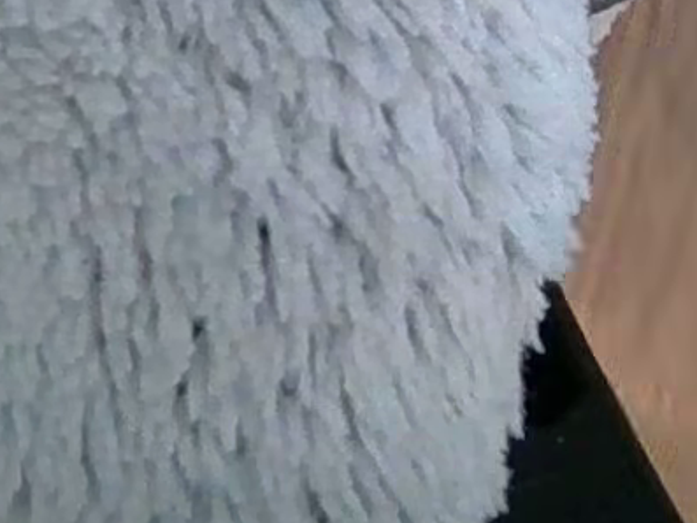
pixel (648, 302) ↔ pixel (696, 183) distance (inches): 1
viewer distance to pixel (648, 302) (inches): 9
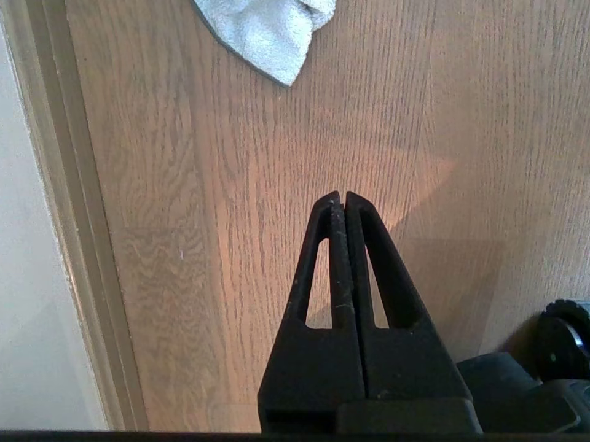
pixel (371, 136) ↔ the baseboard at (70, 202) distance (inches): 13
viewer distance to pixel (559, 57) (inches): 16
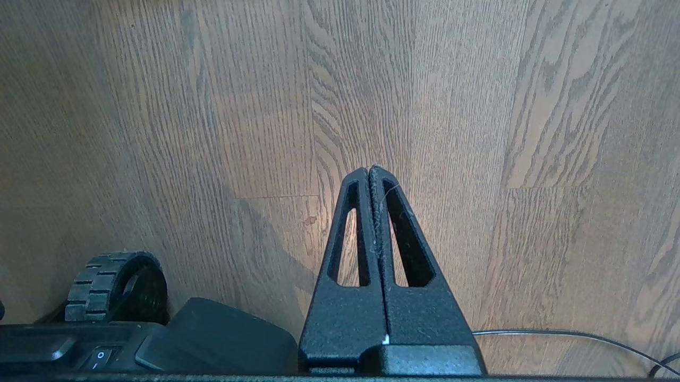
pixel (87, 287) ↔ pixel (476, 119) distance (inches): 21
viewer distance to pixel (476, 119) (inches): 17
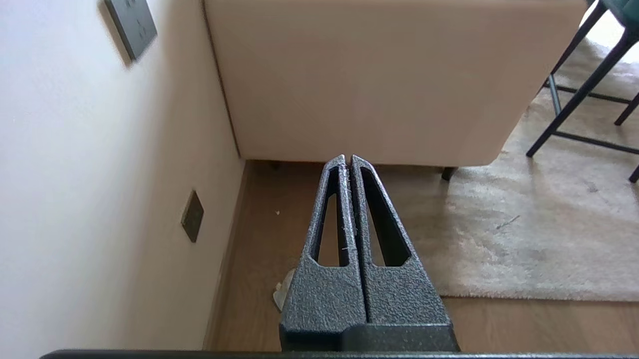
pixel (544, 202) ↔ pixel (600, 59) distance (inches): 49
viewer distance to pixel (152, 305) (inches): 21
